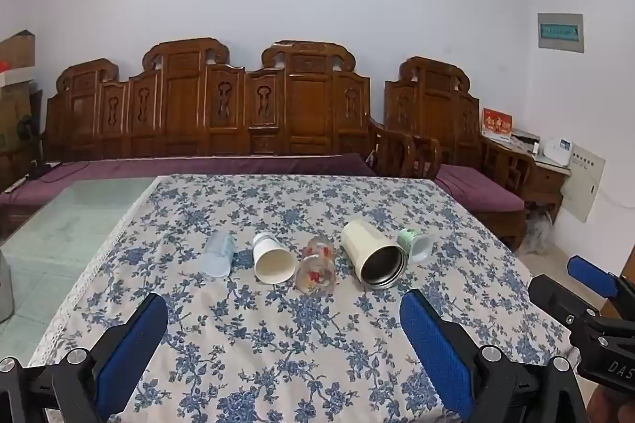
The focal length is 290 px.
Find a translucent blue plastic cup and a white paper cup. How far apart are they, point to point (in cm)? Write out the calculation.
Translucent blue plastic cup: pixel (217, 255), depth: about 47.5 cm
White paper cup: pixel (272, 264), depth: about 47.9 cm
Offset in the image plane: about 9.3 cm
Depth offset = 47.9 - 47.5 = 0.4 cm
Distance = sqrt(offset in the image plane^2 + depth offset^2) = sqrt(9.3^2 + 0.4^2) = 9.3 cm
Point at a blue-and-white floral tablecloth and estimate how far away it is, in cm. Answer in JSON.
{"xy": [285, 363], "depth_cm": 34.7}
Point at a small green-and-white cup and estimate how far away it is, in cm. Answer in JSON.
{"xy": [415, 244], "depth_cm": 53.5}
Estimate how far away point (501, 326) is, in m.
0.373
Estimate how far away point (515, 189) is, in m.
1.212
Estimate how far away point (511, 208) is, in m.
1.106
